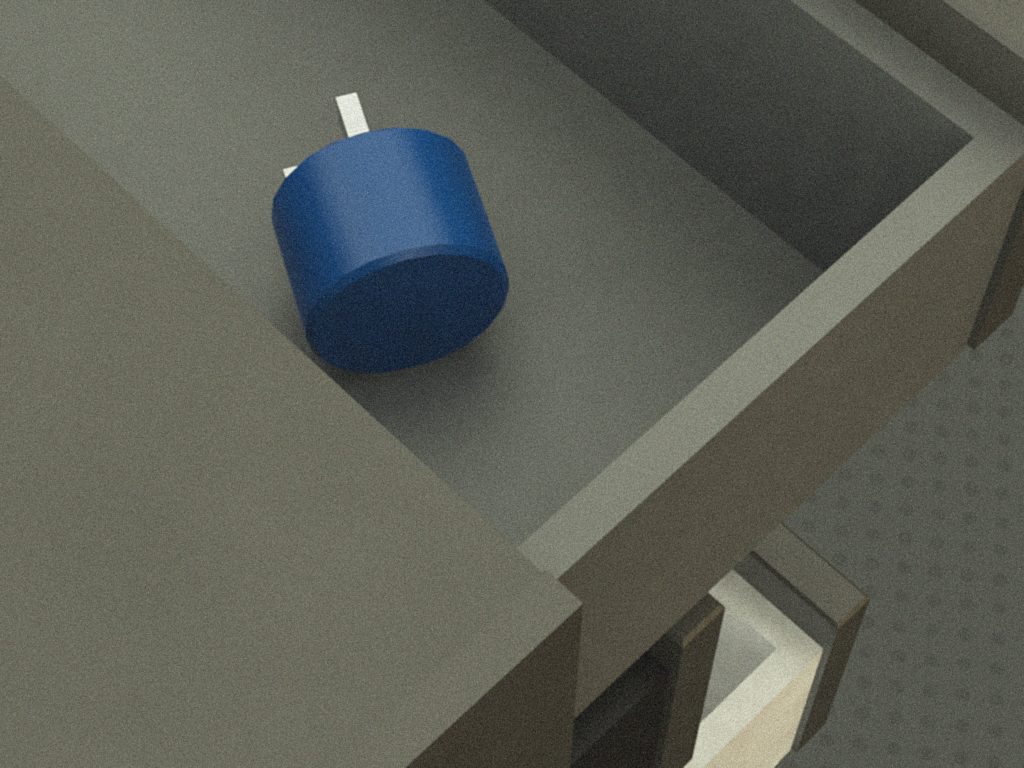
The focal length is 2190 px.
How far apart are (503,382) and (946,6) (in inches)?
4.51

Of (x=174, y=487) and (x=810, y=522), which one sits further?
(x=810, y=522)

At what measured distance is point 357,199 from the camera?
402 millimetres

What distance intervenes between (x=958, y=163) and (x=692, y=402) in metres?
0.066

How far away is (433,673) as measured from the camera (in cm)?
29.9

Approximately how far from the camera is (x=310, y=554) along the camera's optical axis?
308 mm

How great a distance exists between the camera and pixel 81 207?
0.337 meters

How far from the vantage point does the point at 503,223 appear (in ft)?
1.470

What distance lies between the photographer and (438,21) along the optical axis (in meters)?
0.474

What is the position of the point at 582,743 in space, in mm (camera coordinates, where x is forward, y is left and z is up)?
(423, -14, -69)

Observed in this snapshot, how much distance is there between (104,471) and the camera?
31.5cm

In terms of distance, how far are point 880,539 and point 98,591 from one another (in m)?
0.582

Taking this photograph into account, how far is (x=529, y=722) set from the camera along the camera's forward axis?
0.325m

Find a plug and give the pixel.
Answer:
(387, 247)

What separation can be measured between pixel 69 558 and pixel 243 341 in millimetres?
42

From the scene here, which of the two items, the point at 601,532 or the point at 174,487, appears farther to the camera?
the point at 601,532

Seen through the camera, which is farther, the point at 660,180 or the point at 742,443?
the point at 660,180

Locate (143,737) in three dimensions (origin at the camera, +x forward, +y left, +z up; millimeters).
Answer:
(295, 50, -48)
